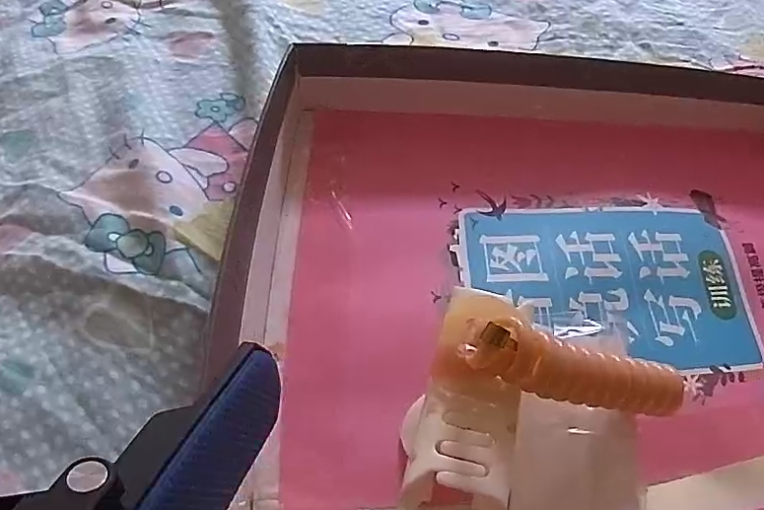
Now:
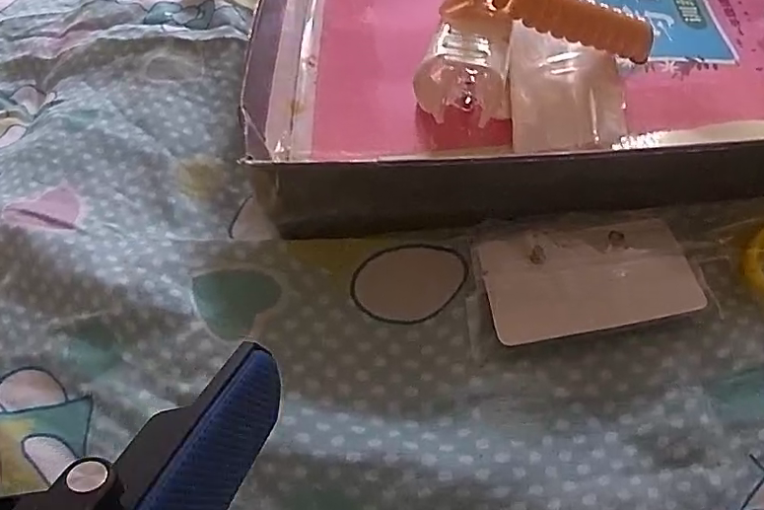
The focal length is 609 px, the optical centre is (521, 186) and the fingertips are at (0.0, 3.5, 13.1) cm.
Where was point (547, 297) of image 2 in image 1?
out of view
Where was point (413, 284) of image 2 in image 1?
out of view
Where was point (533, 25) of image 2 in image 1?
[548, 395]
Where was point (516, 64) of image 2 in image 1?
[521, 427]
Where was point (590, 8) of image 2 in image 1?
[613, 372]
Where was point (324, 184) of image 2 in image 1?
out of view
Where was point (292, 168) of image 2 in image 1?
out of view
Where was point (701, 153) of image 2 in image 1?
out of view
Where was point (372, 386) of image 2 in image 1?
out of view
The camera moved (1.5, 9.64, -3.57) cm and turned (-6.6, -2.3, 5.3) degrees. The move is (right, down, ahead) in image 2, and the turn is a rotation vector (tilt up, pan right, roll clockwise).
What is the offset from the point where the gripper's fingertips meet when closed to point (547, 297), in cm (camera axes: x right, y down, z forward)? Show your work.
In image 1: out of view, so can't triangulate
Depth by eye ≈ 17.9 cm
Right of the camera = (x - centre x) × depth / focal length = (547 - 521) × 17.9 / 609 = 0.8 cm
Down from the camera = (y - centre y) × depth / focal length = (297 - 186) × 17.9 / 609 = 3.3 cm
Offset = (right, down, depth) - fingertips = (0.8, 3.3, 17.9) - (0.0, 3.5, 13.1) = (0.8, -0.2, 4.8) cm
If I closed now, would that point be between the fingertips? no
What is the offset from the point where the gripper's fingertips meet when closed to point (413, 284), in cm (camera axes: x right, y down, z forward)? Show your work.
In image 1: out of view, so can't triangulate
Depth by eye ≈ 18.3 cm
Right of the camera = (x - centre x) × depth / focal length = (413 - 521) × 18.3 / 609 = -3.2 cm
Down from the camera = (y - centre y) × depth / focal length = (284 - 186) × 18.3 / 609 = 2.9 cm
Offset = (right, down, depth) - fingertips = (-3.2, 2.9, 18.3) - (0.0, 3.5, 13.1) = (-3.2, -0.6, 5.2) cm
If I closed now, would that point be between the fingertips? no
